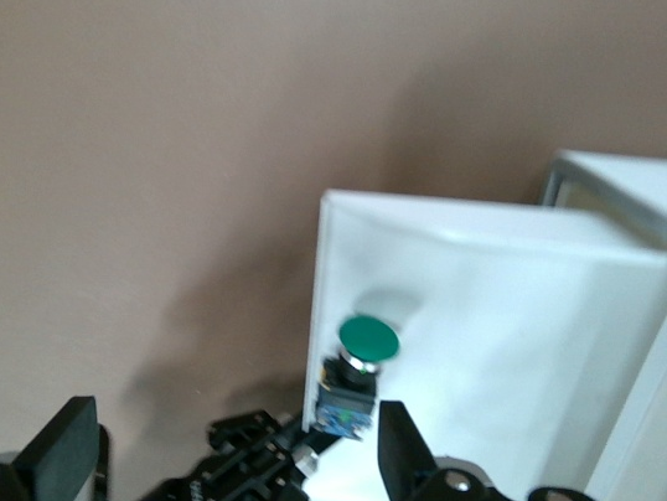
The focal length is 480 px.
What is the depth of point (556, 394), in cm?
28.4
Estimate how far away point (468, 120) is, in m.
0.327
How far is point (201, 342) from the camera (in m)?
0.434
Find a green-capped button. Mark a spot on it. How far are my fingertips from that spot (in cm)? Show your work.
Where the fingertips would meet: at (241, 412), depth ≈ 16.4 cm
Green-capped button: at (367, 337), depth ≈ 29.0 cm
Ahead = object depth − fingertip depth = 29.0 − 16.4 = 12.6 cm
Right of the fingertips ≈ 6.8 cm
Down from the fingertips ≈ 0.1 cm
Distance = √(ahead² + right² + down²) = √(12.6² + 6.8² + 0.1²) = 14.3 cm
